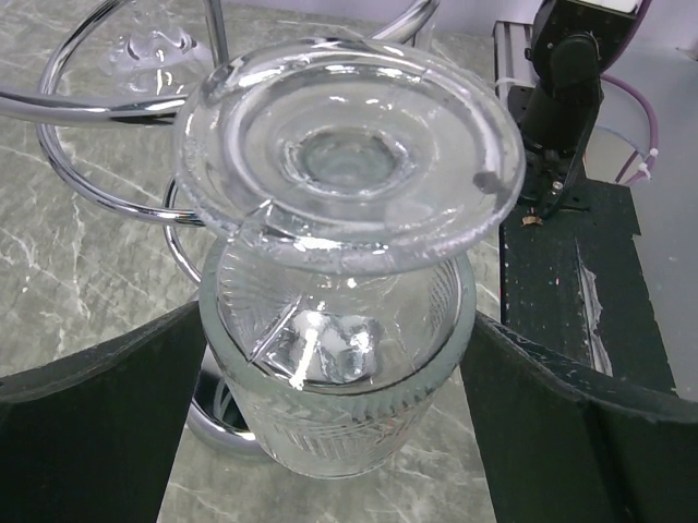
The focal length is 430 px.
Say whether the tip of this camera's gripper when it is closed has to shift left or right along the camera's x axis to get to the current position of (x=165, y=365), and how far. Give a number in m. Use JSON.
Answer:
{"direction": "left", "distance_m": 0.044}

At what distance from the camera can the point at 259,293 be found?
10.1 centimetres

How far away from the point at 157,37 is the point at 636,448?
0.676 meters

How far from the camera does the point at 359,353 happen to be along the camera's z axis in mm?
99

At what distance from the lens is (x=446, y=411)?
0.282m

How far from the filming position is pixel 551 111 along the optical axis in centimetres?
40.0

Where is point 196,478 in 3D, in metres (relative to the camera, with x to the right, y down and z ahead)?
(-0.089, 0.127, 0.250)

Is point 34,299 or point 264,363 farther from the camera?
point 34,299

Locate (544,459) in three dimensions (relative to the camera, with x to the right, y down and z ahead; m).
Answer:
(0.038, 0.038, 0.082)

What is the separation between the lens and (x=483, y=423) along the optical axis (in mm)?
118

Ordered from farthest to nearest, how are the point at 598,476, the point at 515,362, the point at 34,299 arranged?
the point at 34,299
the point at 515,362
the point at 598,476

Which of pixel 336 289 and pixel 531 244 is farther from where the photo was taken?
pixel 531 244

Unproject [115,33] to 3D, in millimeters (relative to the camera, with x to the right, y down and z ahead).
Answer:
(-313, -312, 569)

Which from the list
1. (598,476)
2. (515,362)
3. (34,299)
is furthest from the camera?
(34,299)

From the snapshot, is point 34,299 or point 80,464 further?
point 34,299

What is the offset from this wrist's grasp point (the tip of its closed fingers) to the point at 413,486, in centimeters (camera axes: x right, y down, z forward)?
(4.5, 11.5, 10.4)

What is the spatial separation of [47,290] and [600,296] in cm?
43.1

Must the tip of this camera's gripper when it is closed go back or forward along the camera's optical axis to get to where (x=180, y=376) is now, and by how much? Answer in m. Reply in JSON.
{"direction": "back", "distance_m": 0.023}

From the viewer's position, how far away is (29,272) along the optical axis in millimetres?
333

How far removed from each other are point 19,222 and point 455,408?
38.6cm

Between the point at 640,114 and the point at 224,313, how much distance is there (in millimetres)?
579

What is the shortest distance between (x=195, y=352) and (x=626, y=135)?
1.711ft

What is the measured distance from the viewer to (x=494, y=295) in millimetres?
338

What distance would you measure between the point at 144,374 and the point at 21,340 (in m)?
0.266

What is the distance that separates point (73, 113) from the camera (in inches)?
3.37

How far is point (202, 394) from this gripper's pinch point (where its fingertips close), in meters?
0.163

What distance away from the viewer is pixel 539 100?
406 mm
